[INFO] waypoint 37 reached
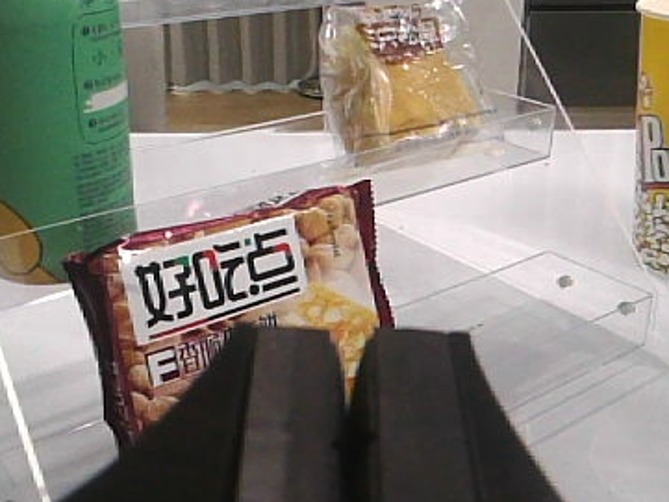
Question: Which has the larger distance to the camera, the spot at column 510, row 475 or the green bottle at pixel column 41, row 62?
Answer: The green bottle at pixel column 41, row 62 lies farther out.

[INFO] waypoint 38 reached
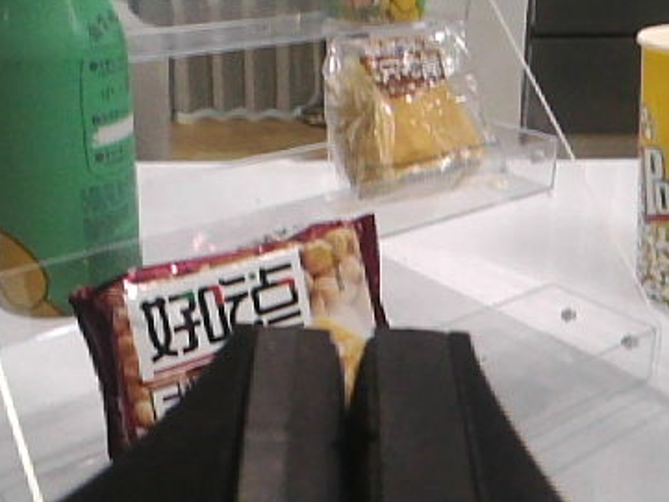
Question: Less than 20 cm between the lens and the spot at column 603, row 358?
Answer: Nope.

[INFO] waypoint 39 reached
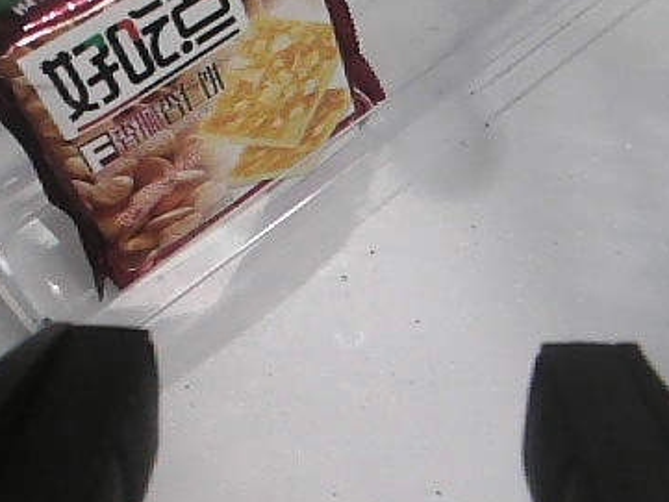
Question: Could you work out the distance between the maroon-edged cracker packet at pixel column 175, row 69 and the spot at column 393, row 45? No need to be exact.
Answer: Roughly 15 cm in a straight line.

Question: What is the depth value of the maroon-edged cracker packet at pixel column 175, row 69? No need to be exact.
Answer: The camera is 32 cm from the maroon-edged cracker packet at pixel column 175, row 69.

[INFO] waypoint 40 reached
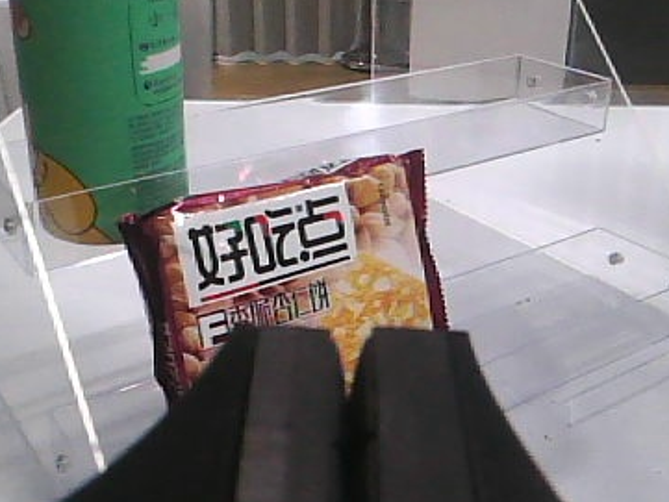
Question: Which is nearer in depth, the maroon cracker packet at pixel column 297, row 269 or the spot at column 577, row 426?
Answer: I'd say the maroon cracker packet at pixel column 297, row 269.

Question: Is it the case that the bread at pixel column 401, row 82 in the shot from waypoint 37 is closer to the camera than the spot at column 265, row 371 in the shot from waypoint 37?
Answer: Nope.

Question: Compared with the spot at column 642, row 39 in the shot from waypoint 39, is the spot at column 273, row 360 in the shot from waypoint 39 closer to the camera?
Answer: Yep.

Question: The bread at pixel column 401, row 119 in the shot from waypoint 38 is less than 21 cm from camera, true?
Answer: Nope.

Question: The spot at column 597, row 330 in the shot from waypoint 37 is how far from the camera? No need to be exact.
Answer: Maybe 55 cm.

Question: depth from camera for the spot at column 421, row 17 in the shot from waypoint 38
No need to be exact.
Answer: Estimated at 55 cm.

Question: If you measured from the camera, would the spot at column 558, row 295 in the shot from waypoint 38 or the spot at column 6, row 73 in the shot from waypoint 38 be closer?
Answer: The spot at column 6, row 73 in the shot from waypoint 38 is closer to the camera.

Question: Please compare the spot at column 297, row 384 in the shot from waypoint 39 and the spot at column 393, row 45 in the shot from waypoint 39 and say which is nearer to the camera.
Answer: Closer: the spot at column 297, row 384 in the shot from waypoint 39

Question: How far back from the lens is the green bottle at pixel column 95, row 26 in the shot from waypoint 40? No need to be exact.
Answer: It's 35 cm away.

